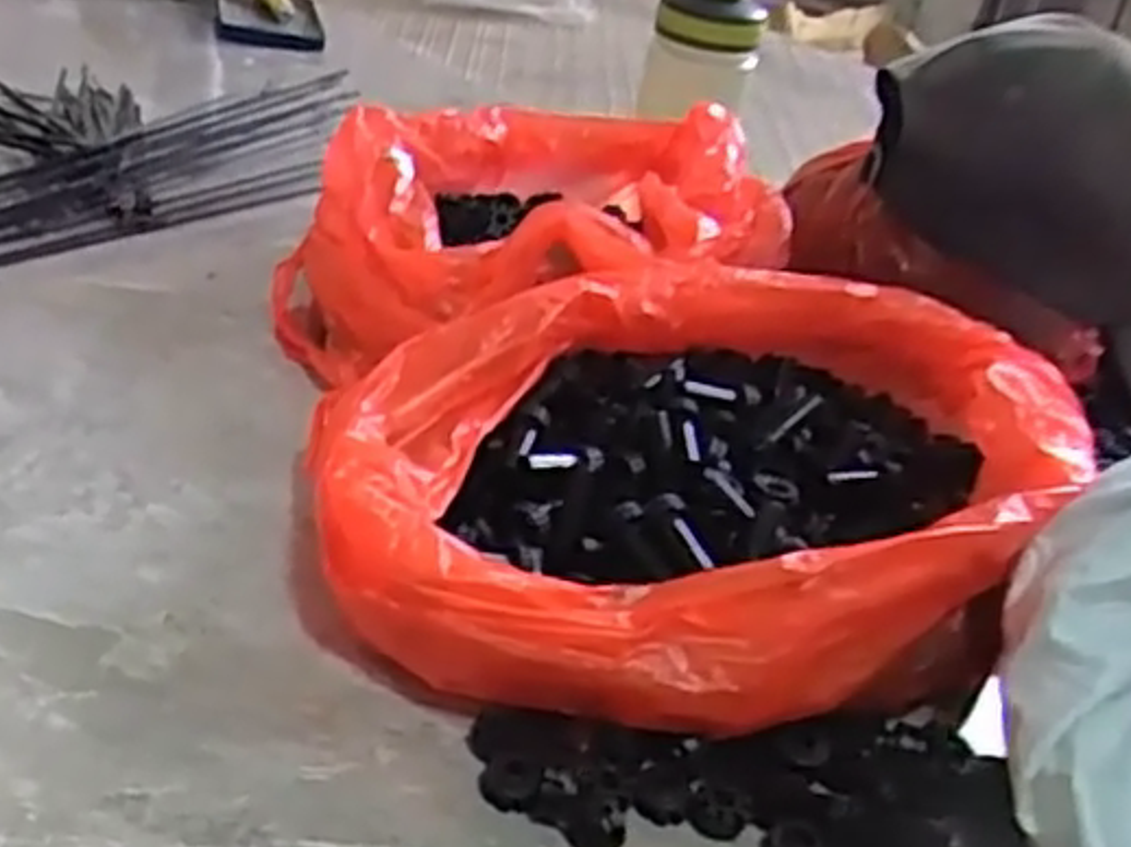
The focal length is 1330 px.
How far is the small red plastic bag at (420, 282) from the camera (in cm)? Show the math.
Edge pixels: (273, 331), (782, 194)
True size ≈ 29.1 cm
Size in pixels = √((782 − 273)² + (331 − 194)²) = 527 px
Distance = focal length × true size ÷ size in pixels = 1330 × 29.1 ÷ 527 = 73.4 cm
